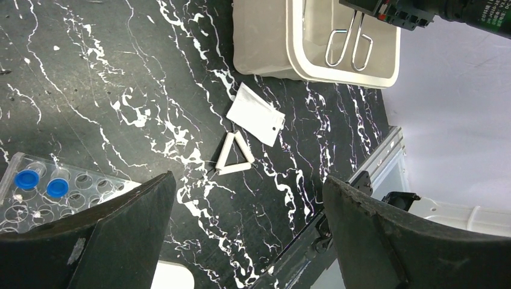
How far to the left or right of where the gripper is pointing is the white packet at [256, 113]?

0.011 metres right

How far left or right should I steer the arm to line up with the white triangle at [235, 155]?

0.020 metres left

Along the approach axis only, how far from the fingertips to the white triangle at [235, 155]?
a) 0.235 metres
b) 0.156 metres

b)

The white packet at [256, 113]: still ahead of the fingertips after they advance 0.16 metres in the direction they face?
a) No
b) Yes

b)

